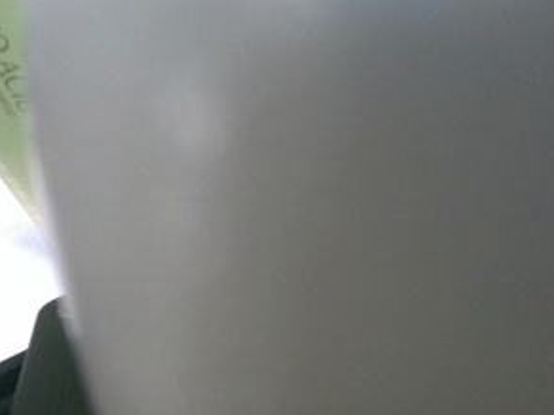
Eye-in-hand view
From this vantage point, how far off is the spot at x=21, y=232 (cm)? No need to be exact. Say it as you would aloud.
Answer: twenty-five centimetres
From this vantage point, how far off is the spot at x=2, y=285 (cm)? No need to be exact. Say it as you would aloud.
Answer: twenty-three centimetres
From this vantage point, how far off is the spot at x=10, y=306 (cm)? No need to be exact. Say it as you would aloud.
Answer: twenty-two centimetres
